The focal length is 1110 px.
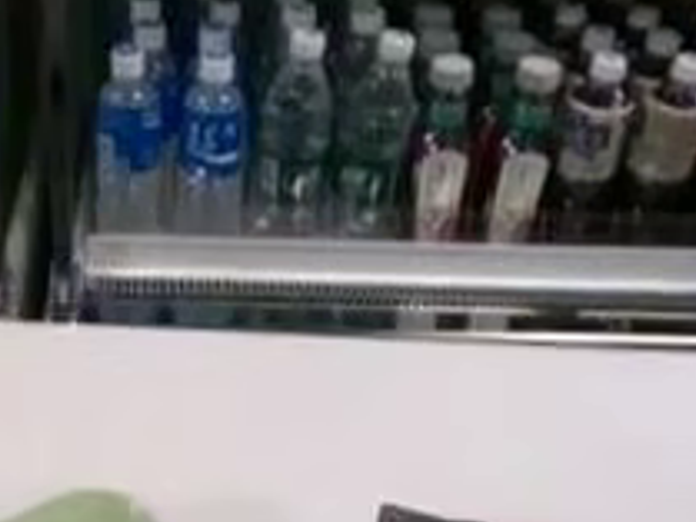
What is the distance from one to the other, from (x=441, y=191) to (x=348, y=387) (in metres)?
0.812

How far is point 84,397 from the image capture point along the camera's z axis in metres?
0.274

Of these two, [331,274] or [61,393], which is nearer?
[61,393]

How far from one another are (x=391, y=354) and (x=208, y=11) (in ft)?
2.834

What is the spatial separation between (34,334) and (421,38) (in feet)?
2.759

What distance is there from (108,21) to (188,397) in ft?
2.893

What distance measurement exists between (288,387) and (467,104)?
2.807 feet

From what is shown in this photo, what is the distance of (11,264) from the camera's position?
1027 mm

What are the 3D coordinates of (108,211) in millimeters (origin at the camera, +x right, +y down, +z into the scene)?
(-233, -49, 1051)

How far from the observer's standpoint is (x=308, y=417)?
28.0 centimetres

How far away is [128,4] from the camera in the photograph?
1.093 meters

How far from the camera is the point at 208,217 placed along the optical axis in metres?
1.078

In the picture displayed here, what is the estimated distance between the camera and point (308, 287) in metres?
1.071

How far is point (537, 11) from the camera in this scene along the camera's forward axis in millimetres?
1191

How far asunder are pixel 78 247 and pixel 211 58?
0.715 feet

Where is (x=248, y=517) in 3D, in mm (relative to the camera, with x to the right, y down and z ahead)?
(-23, 58, 249)

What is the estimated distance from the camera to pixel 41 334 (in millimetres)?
293

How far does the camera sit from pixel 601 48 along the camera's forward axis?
1.101m

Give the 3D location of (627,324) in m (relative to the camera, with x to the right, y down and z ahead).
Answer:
(0.265, 0.063, 1.141)
